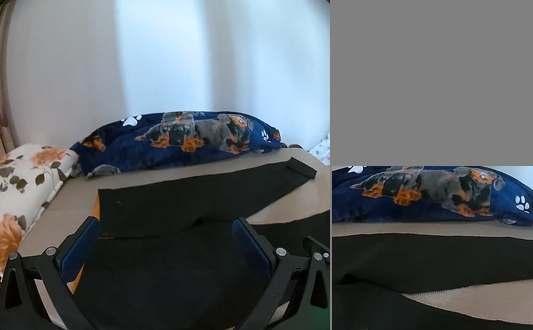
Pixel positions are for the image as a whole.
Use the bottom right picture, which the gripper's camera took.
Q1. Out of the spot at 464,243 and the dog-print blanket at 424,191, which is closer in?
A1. The spot at 464,243

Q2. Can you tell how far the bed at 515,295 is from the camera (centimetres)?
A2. 31.2 centimetres

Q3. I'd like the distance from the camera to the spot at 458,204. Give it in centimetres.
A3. 52.4 centimetres

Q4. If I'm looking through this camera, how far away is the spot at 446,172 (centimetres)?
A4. 53.6 centimetres

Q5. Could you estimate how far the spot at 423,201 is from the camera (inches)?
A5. 20.5 inches

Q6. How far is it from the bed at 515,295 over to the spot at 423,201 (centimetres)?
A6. 34.9 centimetres

